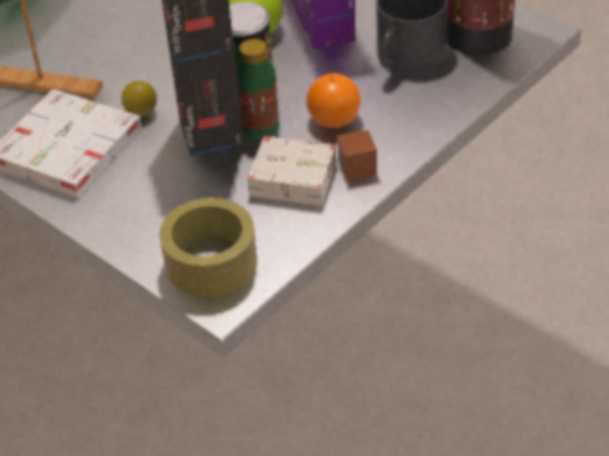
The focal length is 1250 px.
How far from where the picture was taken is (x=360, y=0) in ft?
5.567

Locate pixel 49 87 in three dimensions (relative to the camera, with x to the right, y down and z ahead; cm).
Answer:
(-32.7, -18.0, 157.6)

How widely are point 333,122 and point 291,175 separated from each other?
0.355 feet

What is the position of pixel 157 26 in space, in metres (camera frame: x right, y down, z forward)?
(-0.200, -0.275, 1.679)

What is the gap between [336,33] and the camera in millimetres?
1614

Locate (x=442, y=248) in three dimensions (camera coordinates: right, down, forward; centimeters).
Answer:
(24.5, 3.6, 224.5)

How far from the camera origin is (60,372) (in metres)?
2.079

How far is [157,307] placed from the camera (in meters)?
1.338

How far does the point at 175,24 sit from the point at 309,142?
216 mm

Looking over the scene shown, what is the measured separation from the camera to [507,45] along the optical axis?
63.20 inches

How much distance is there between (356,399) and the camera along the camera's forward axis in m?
2.016

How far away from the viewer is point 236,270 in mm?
1309

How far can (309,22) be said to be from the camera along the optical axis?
5.266 ft

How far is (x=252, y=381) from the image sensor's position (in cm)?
205.0
